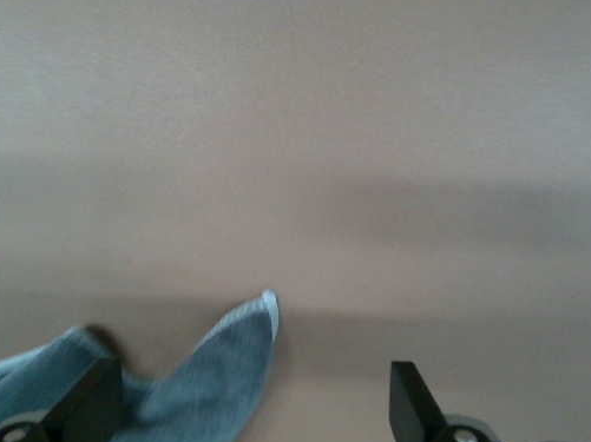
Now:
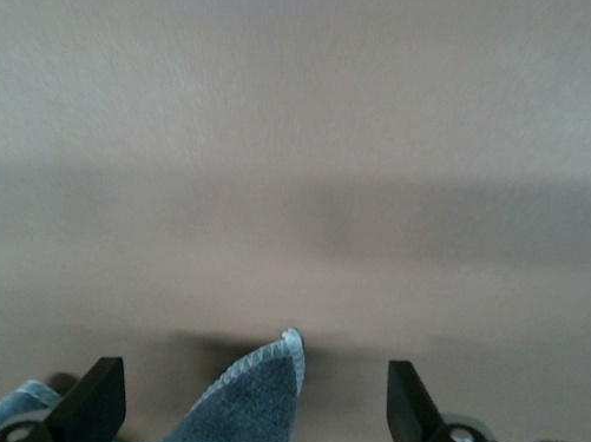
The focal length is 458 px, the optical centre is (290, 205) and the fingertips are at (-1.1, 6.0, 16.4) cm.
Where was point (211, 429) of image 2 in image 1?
[207, 364]
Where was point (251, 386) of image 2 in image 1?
[238, 332]
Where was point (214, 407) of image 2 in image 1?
[209, 348]
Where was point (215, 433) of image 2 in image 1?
[210, 367]
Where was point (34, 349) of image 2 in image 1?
[73, 305]
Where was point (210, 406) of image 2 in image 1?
[207, 347]
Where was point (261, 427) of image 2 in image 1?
[245, 362]
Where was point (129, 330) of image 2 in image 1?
[144, 291]
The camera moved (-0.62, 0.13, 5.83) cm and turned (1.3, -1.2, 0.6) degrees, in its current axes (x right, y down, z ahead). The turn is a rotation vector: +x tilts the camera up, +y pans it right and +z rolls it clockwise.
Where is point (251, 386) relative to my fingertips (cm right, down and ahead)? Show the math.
Same point in image 1: (238, 332)
Lens distortion: small
Corrected for the turn = (238, 332) rotated by (-1.3, 1.2, -0.6) degrees = (249, 343)
Shift in y = 343 − 386 = -43 px
Pixels from centre = 343 − 205 = 138 px
Depth = (focal length × move down − pixels from centre × move ahead) / shift = (458 × 0.13 − 138 × 5.83) / (-43) = (59.54 − 804.54) / (-43) = -745 / (-43) = 17.3 cm
Right of the camera = (x − centre x) × depth / focal length = (251 − 290) × 17.3 / 458 = -1.5 cm
Down from the camera = (y − centre y) × depth / focal length = (386 − 205) × 17.3 / 458 = 6.8 cm
From the fingertips = (right, down, depth) − fingertips = (-1.5, 6.8, 17.3) − (-1.1, 6.0, 16.4) = (-0.4, 0.8, 0.9) cm
Between the fingers? maybe
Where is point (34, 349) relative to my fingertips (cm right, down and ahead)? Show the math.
Same point in image 1: (73, 305)
Lens distortion: small
Corrected for the turn = (73, 305) rotated by (-1.3, 1.2, -0.6) degrees = (85, 317)
Shift in x = 85 − 34 = 51 px
Pixels from centre = 85 − 290 = -205 px
Depth = (focal length × move right − pixels from centre × move ahead) / shift = (458 × (-0.62) − (-205) × 5.83) / 51 = (-283.96 − (-1195.15)) / 51 = 911.19 / 51 = 17.9 cm
Right of the camera = (x − centre x) × depth / focal length = (34 − 290) × 17.9 / 458 = -10.0 cm
Down from the camera = (y − centre y) × depth / focal length = (349 − 205) × 17.9 / 458 = 5.6 cm
From the fingertips = (right, down, depth) − fingertips = (-10.0, 5.6, 17.9) − (-1.1, 6.0, 16.4) = (-8.9, -0.4, 1.5) cm
Between the fingers? no
